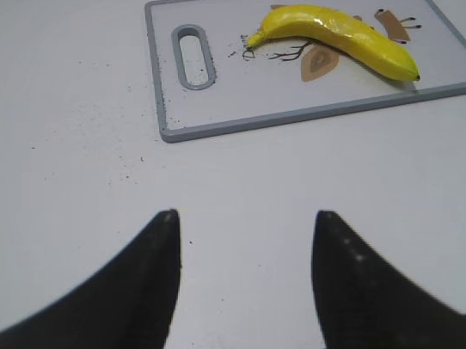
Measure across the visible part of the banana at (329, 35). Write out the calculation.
Real size ≈ 16.1 cm
Opposite edges: (263, 21), (409, 54)
Apparent size = √((409 - 263)² + (54 - 21)²) = 150 px
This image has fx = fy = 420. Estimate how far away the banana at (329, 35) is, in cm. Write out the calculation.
Distance = focal length × real size / apparent size = 420 × 16.1 / 150 = 45.1 cm
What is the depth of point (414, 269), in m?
0.332
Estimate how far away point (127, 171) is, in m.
0.397
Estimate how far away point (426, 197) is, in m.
0.371
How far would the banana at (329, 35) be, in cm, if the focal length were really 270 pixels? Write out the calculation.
Distance = focal length × real size / apparent size = 270 × 16.1 / 150 = 29.0 cm
